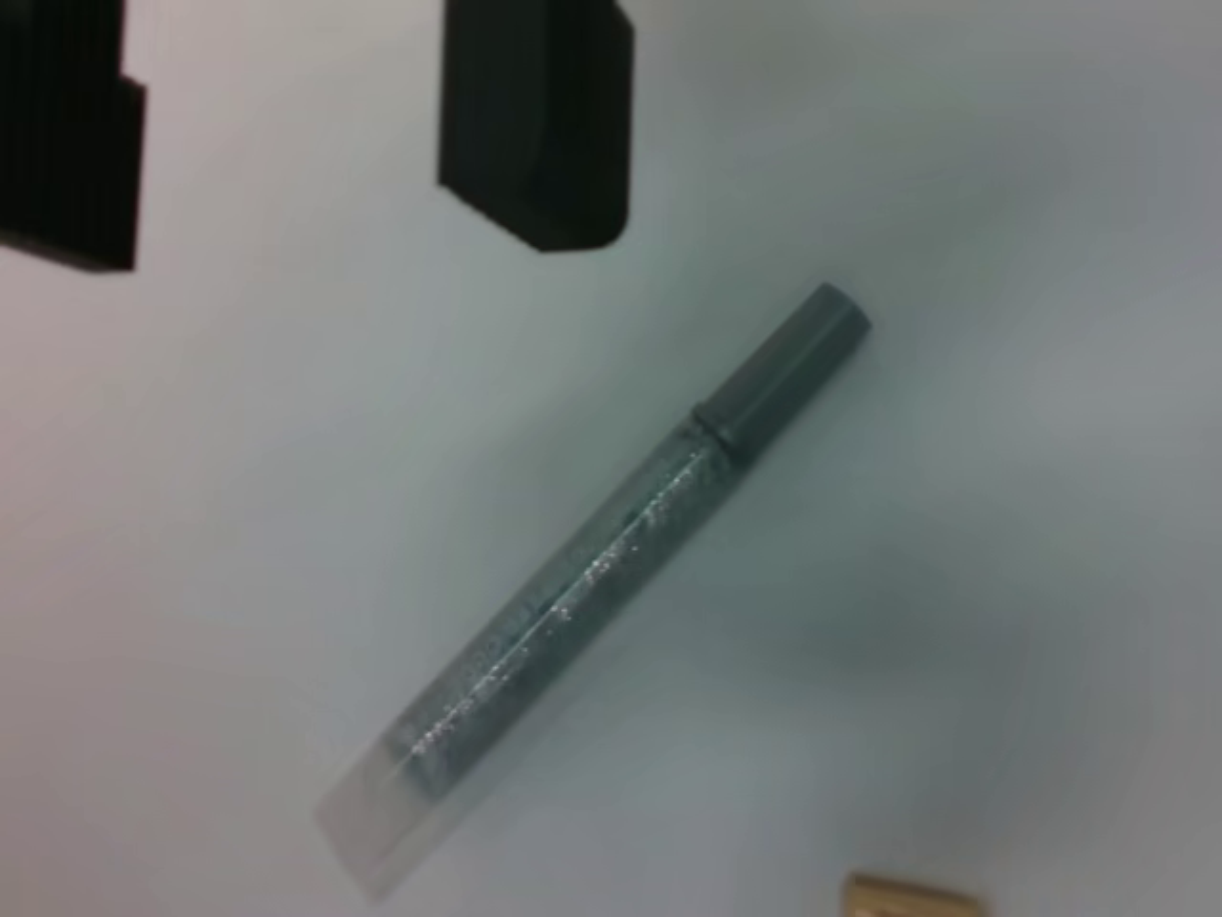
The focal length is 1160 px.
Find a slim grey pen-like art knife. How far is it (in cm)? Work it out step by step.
Pixel: (611, 593)
Endpoints: (343, 862), (853, 301)
Size in pixels = sqrt((853 - 343)^2 + (862 - 301)^2) = 758 px
Actual size ≈ 13.3 cm
Depth = focal length * actual size / size in pixels = 1160 * 13.3 / 758 = 20.4 cm
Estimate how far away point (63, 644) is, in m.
0.227
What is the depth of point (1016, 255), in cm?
19.9
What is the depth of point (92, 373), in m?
0.234
